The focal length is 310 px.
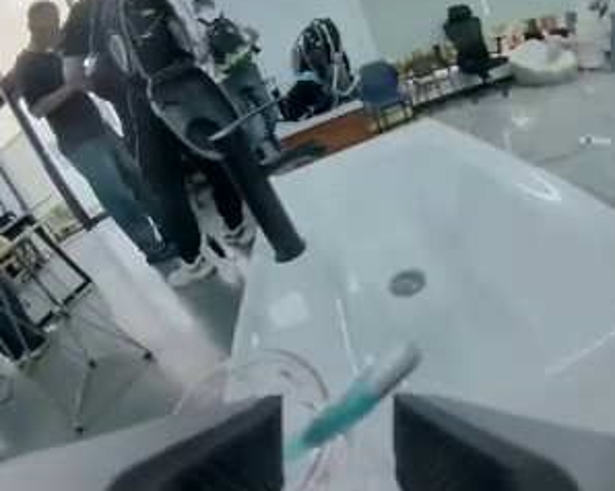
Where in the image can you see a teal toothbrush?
[358,395]

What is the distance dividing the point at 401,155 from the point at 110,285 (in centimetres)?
220.9

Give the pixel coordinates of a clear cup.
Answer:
[298, 393]

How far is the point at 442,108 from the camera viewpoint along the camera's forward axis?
11.557ft

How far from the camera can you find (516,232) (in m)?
0.299

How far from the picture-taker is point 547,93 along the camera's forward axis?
2750 millimetres

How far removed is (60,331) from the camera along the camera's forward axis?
1.767 m

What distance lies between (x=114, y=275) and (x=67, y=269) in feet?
3.728

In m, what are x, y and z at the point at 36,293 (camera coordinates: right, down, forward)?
(-2.432, 0.429, 2.318)

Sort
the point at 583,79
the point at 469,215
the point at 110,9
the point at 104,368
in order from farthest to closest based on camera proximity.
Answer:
the point at 583,79 > the point at 104,368 > the point at 110,9 > the point at 469,215

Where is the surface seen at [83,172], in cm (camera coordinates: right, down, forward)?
(-129.0, -42.0, 158.0)

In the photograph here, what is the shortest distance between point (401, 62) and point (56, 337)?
439.9 centimetres

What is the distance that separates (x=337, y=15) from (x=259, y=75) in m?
1.472

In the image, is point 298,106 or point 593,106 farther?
point 593,106

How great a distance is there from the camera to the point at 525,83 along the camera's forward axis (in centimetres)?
321.8

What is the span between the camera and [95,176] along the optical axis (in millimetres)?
1603

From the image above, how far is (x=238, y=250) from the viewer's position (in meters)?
1.639

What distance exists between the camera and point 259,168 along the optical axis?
0.354 metres

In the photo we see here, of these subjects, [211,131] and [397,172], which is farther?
[211,131]
